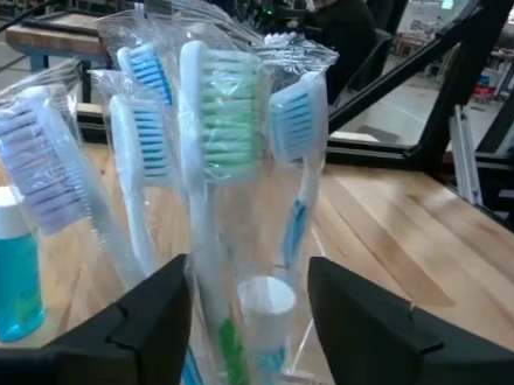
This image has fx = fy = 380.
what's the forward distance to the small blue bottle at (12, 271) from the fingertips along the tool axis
About 3.3 inches, forward only.
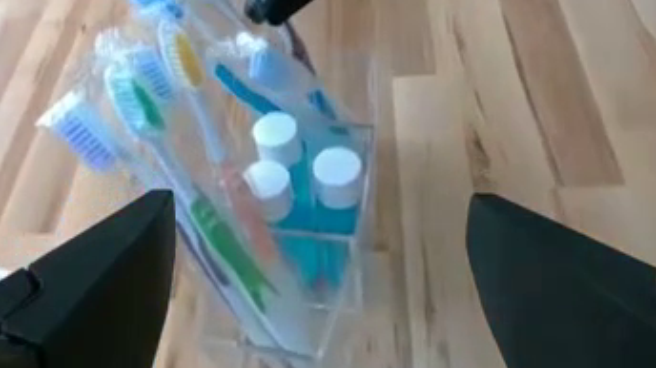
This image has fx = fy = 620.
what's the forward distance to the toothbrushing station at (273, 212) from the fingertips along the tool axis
About 6.5 inches, forward only.
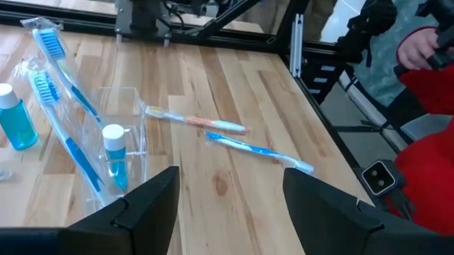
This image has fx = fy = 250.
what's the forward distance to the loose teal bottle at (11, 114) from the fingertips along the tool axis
About 7.5 inches, forward only.
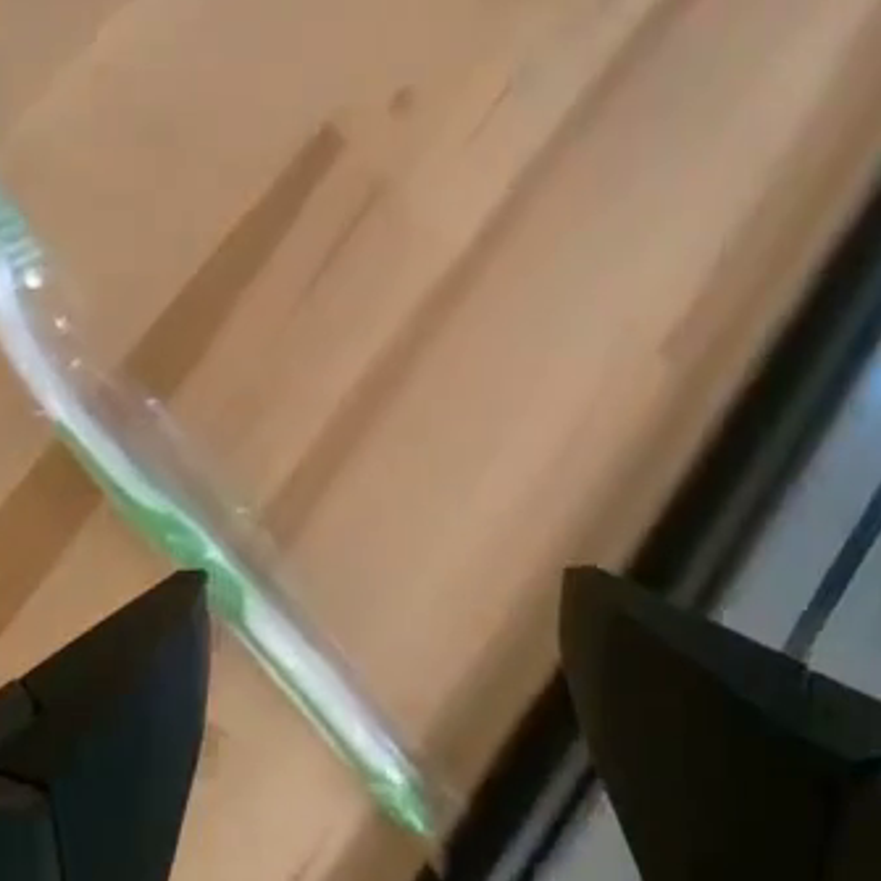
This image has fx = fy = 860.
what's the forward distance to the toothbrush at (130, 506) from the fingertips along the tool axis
About 2.1 inches, forward only.
